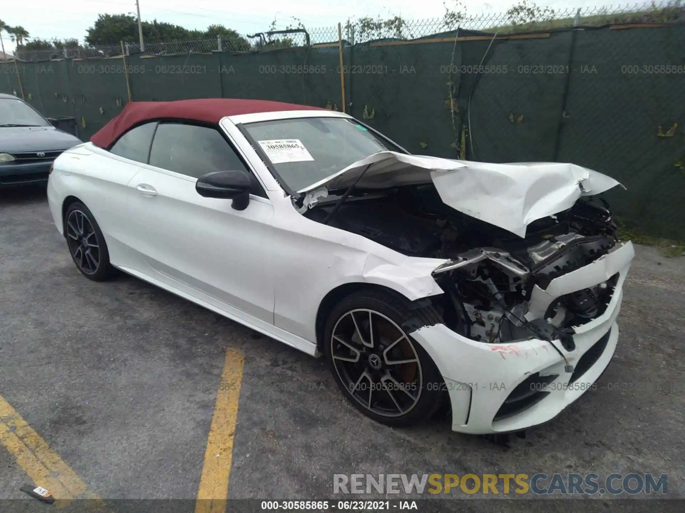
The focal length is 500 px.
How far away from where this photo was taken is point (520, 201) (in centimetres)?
241

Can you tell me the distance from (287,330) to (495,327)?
1.21 meters

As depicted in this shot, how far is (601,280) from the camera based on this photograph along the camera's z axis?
2494mm

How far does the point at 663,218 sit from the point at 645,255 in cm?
60

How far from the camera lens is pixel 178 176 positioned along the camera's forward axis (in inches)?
136

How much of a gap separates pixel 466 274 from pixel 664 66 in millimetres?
4459

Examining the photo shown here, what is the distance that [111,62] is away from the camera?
1091 cm

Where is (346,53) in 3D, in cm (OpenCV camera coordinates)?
(7, -312, 762)

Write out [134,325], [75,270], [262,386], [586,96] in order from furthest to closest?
[586,96]
[75,270]
[134,325]
[262,386]

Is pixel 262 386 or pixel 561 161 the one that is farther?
pixel 561 161

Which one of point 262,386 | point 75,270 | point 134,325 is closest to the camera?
point 262,386

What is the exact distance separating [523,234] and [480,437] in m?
1.09

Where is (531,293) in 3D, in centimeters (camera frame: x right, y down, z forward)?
(91, 18, 240)

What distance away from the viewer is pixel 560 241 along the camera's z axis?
2697 mm

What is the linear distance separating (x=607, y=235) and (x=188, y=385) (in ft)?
9.07

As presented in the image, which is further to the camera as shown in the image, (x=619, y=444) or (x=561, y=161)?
(x=561, y=161)

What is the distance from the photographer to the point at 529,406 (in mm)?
2357

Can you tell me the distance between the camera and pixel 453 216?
2936 millimetres

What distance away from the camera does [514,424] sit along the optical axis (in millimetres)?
2299

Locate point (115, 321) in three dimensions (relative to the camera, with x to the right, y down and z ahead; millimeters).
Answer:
(-1729, 499, 3795)

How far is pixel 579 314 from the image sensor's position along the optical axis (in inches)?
102

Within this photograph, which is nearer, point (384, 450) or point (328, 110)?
point (384, 450)

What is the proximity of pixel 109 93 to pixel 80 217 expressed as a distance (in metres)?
8.19
